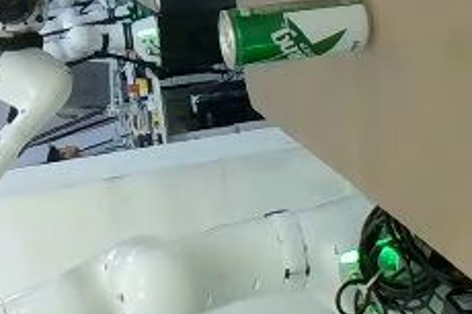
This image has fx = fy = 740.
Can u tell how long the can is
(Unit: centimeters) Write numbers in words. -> fourteen centimetres
